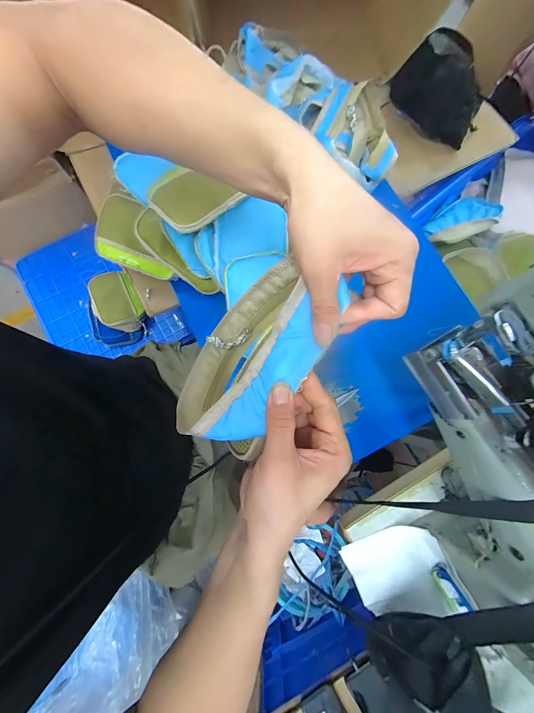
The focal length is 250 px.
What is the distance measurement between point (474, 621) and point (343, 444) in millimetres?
264

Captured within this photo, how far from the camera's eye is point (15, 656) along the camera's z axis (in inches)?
6.12

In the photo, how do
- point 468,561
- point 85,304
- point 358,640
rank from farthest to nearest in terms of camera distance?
point 85,304, point 358,640, point 468,561

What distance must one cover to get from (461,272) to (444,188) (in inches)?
9.58

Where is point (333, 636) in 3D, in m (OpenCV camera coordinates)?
(0.181, 0.766, 0.698)

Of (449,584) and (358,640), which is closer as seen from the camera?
(449,584)

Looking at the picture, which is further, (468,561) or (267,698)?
(267,698)

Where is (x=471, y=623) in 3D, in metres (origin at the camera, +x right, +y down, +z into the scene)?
(0.213, 0.278, 0.268)

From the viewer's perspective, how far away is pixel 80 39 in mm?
181

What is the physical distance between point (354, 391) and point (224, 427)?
0.360 meters

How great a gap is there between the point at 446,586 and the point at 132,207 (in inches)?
32.64

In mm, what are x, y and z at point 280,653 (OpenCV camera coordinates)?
(35, 847, 724)

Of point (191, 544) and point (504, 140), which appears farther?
point (504, 140)

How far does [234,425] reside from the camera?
215 mm

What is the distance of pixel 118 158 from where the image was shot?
1.520 feet

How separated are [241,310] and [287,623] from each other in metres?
1.019

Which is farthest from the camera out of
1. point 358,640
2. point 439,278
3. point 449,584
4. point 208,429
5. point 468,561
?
point 358,640

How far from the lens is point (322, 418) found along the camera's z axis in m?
0.213

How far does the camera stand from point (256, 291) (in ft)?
1.054

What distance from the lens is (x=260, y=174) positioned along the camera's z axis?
7.28 inches

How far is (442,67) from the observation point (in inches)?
24.26

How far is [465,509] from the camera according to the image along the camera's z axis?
0.280 meters

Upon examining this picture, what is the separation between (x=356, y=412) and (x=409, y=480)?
0.138m
